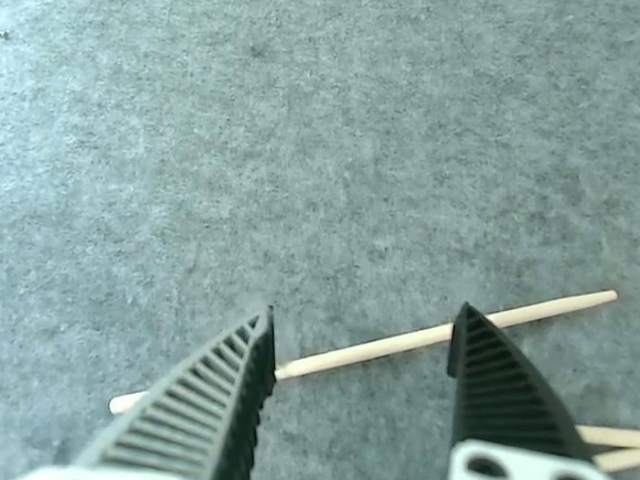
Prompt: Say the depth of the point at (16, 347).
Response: 19.0 centimeters

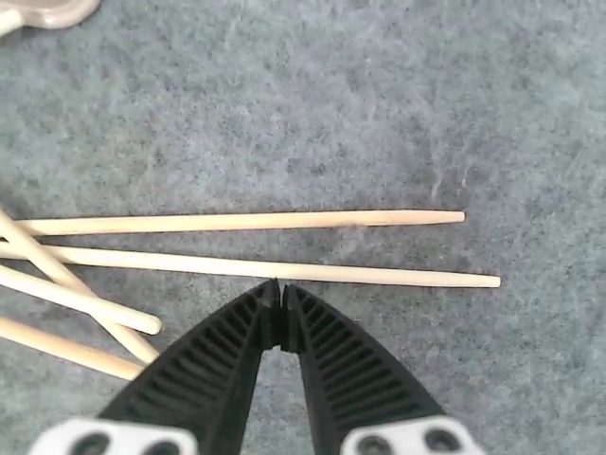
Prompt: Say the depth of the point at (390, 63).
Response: 16.5 centimeters

